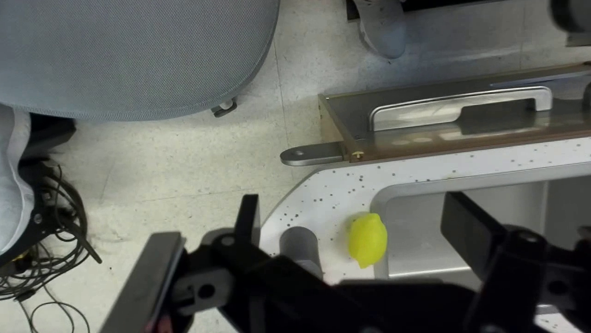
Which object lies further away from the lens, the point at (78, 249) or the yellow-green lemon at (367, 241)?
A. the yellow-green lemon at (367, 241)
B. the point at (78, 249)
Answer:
B.
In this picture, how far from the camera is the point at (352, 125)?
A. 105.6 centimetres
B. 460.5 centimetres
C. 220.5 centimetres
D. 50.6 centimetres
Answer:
D.
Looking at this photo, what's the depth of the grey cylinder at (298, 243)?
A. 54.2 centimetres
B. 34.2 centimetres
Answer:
B.
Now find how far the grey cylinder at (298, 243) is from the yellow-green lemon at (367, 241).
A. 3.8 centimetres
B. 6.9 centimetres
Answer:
B.
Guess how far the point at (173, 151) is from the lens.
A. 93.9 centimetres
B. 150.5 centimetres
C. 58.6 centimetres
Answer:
A.
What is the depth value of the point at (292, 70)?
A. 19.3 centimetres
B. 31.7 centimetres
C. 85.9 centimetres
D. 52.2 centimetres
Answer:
C.
